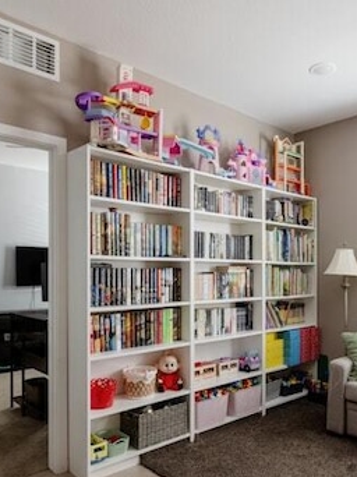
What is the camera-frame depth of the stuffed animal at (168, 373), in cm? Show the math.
Edge pixels: (169, 354), (169, 391)
Real size across the line of sight ~ 26.9 cm
Size in the image = 391 - 354 = 37 px
Focal length ~ 410 px
Distance from the camera = focal length * real size / size in the image = 410 * 26.9 / 37 = 298.1 cm
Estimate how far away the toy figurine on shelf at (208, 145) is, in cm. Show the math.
Edge pixels: (207, 124), (208, 172)
Real size across the line of sight ~ 36.5 cm
Size in the image = sqrt((208 - 207)**2 + (172 - 124)**2) = 48 px
Distance from the camera = focal length * real size / size in the image = 410 * 36.5 / 48 = 311.8 cm
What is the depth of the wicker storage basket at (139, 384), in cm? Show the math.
Edge pixels: (122, 382), (156, 382)
Real size across the line of sight ~ 23.0 cm
Size in the image = 156 - 122 = 34 px
Distance from the camera = focal length * real size / size in the image = 410 * 23.0 / 34 = 277.4 cm
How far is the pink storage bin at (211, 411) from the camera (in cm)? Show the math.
Edge pixels: (227, 394), (198, 431)
Real size across the line of sight ~ 35.6 cm
Size in the image = sqrt((227 - 198)**2 + (431 - 394)**2) = 47 px
Distance from the camera = focal length * real size / size in the image = 410 * 35.6 / 47 = 310.6 cm
